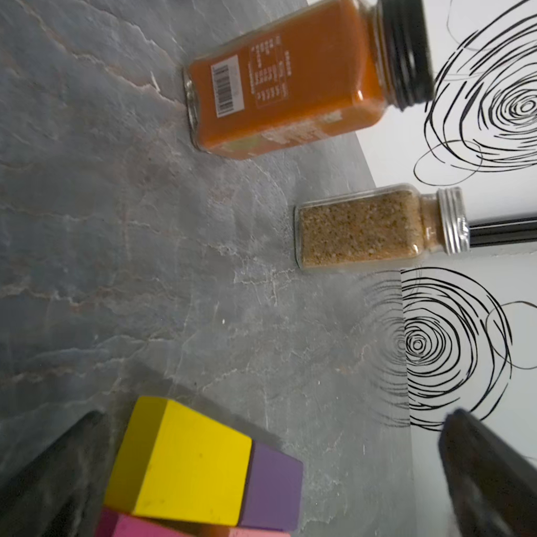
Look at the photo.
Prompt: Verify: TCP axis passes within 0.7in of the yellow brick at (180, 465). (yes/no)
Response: No

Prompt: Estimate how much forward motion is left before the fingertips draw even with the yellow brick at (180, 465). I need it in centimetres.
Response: 1

